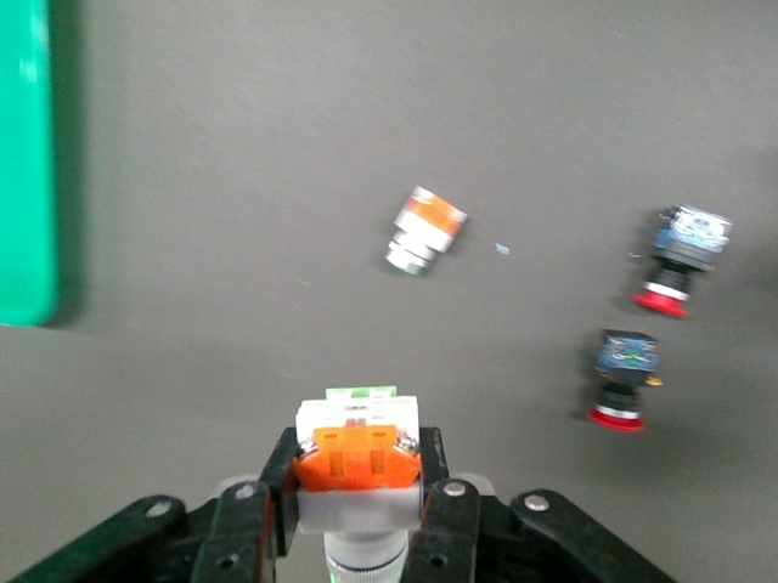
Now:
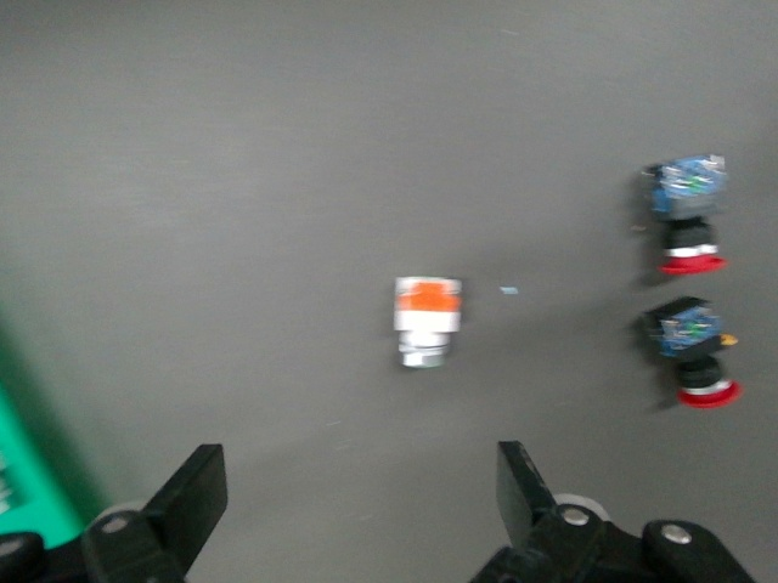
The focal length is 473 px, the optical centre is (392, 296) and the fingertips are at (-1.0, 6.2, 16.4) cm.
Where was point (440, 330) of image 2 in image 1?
[430, 245]
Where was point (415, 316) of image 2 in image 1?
[416, 221]
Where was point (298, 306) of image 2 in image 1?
[328, 168]
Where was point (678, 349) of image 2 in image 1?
[610, 367]
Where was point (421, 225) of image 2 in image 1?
[460, 154]
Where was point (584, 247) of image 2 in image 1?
[581, 246]
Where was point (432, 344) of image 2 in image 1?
[418, 254]
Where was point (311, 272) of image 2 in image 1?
[353, 145]
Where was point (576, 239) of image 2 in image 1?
[578, 237]
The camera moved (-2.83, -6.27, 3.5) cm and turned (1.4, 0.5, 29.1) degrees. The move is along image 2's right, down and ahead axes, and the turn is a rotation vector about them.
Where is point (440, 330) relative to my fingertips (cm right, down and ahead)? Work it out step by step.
In image 1: (430, 245)
Lens distortion: small
Without the rotation = (430, 245) rotated by (-1.4, -0.5, -29.1) degrees = (399, 245)
Parallax in y = 245 − 330 = -85 px
Pixels from centre = 245 − 296 = -51 px
Depth = (focal length × move down − pixels from centre × move ahead) / parallax = (473 × (-6.27) − (-51) × 3.5) / (-85) = (-2965.71 − (-178.5)) / (-85) = -2787.21 / (-85) = 32.8 cm
Right of the camera = (x − centre x) × depth / focal length = (440 − 392) × 32.8 / 473 = 3.3 cm
Down from the camera = (y − centre y) × depth / focal length = (330 − 296) × 32.8 / 473 = 2.4 cm
Offset = (right, down, depth) − fingertips = (3.3, 2.4, 32.8) − (-1.0, 6.2, 16.4) = (4.3, -3.8, 16.4) cm
Between the fingers? no
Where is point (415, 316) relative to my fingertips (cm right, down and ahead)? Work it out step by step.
In image 1: (416, 221)
Lens distortion: small
Without the rotation = (416, 221) rotated by (-1.4, -0.5, -29.1) degrees = (375, 231)
Parallax in y = 231 − 316 = -85 px
Pixels from centre = 231 − 296 = -65 px
Depth = (focal length × move down − pixels from centre × move ahead) / parallax = (473 × (-6.27) − (-65) × 3.5) / (-85) = (-2965.71 − (-227.5)) / (-85) = -2738.21 / (-85) = 32.2 cm
Right of the camera = (x − centre x) × depth / focal length = (415 − 392) × 32.2 / 473 = 1.6 cm
Down from the camera = (y − centre y) × depth / focal length = (316 − 296) × 32.2 / 473 = 1.4 cm
Offset = (right, down, depth) − fingertips = (1.6, 1.4, 32.2) − (-1.0, 6.2, 16.4) = (2.6, -4.8, 15.8) cm
Between the fingers? no
